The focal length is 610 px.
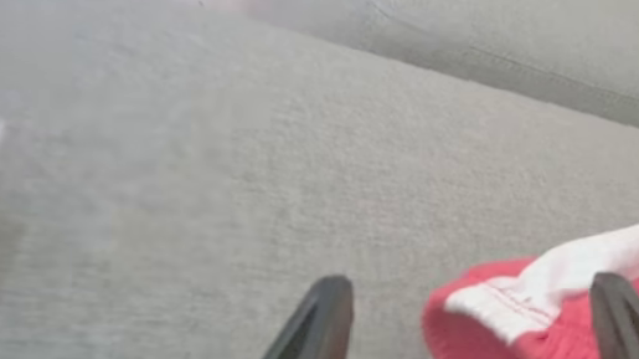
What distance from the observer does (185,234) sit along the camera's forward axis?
0.605ft

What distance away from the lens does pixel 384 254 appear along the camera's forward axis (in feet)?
0.643

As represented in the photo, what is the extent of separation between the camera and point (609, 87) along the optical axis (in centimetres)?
52.0

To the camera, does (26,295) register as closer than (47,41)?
Yes

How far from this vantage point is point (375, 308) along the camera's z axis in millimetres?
177

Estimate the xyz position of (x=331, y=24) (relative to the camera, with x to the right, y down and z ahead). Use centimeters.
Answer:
(1.3, -12.9, 53.6)

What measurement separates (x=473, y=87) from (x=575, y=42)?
0.251m

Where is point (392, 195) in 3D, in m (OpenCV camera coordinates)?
(0.027, 0.006, 0.222)

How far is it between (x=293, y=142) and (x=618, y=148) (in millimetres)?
198

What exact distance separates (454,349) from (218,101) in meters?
0.141

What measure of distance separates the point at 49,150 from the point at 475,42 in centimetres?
37.8

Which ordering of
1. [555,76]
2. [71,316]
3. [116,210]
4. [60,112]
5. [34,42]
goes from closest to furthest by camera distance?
[71,316] → [116,210] → [60,112] → [34,42] → [555,76]

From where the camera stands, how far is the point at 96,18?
278 mm

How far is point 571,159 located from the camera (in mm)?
288

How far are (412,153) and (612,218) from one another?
0.093 metres

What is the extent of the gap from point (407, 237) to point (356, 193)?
0.084 feet

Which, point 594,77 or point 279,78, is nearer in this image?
point 279,78

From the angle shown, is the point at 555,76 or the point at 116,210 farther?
the point at 555,76

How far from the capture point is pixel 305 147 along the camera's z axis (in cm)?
23.4

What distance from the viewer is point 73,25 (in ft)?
0.874

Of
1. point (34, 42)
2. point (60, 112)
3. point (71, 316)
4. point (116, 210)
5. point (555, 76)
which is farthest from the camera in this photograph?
point (555, 76)

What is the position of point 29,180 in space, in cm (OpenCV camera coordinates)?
(-7.8, 0.1, 18.9)

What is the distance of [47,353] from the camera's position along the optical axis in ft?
0.487
